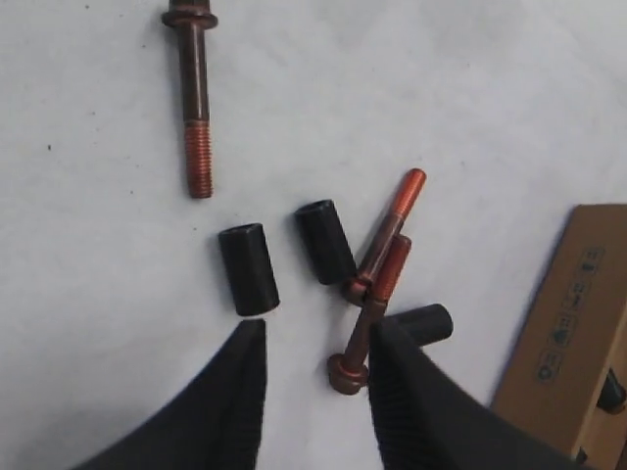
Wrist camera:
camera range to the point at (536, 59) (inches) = 11.8
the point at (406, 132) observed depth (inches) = 9.8
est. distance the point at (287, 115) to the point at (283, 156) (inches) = 0.7
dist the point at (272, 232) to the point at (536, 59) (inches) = 8.1
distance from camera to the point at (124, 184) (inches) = 7.1
